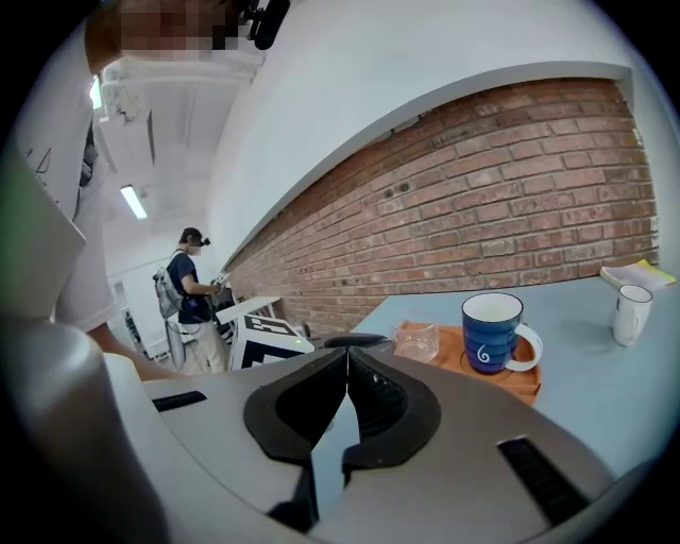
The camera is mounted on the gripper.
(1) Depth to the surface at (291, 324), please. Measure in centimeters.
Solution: 158.7 centimeters
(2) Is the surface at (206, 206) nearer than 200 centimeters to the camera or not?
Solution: No
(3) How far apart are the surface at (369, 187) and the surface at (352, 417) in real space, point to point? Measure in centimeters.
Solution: 75.5 centimeters
